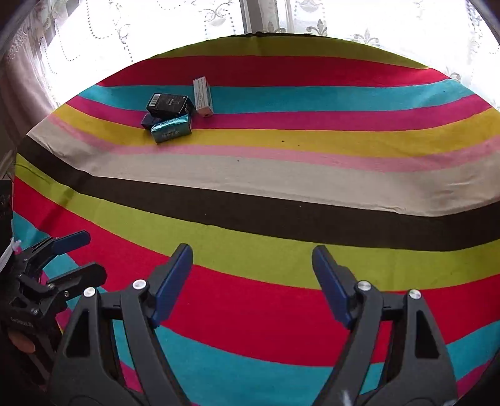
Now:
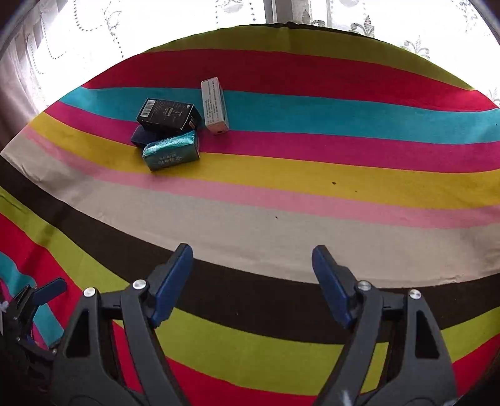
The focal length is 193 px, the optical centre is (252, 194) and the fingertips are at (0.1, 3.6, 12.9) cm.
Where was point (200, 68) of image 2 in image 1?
[193, 70]
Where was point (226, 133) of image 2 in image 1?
[211, 116]
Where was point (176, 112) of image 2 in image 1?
[175, 102]
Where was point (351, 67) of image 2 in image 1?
[308, 61]
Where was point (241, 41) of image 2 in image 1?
[222, 49]
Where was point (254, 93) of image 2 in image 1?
[232, 87]
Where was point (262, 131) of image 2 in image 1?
[237, 113]
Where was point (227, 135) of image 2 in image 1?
[212, 117]
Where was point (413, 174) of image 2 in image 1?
[354, 133]
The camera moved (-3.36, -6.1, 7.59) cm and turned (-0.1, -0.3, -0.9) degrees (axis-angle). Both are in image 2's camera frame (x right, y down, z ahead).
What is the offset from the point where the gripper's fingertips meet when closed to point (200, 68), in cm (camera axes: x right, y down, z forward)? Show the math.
In image 1: (193, 70)
Lens distortion: too large to triangulate
Estimated depth ≈ 23.5 cm
Right of the camera ≈ -7.8 cm
Down from the camera ≈ -18.7 cm
From the fingertips = (right, down, depth) - fingertips = (-7.8, -18.7, 23.5) - (0.1, 3.6, 12.9) = (-7.9, -22.3, 10.6) cm
Between the fingers? no
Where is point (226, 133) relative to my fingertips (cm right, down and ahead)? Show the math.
In image 1: (211, 116)
Lens distortion: too large to triangulate
Estimated depth ≈ 24.2 cm
Right of the camera ≈ -3.5 cm
Down from the camera ≈ -7.9 cm
From the fingertips = (right, down, depth) - fingertips = (-3.5, -7.9, 24.2) - (0.1, 3.6, 12.9) = (-3.6, -11.5, 11.3) cm
Between the fingers? no
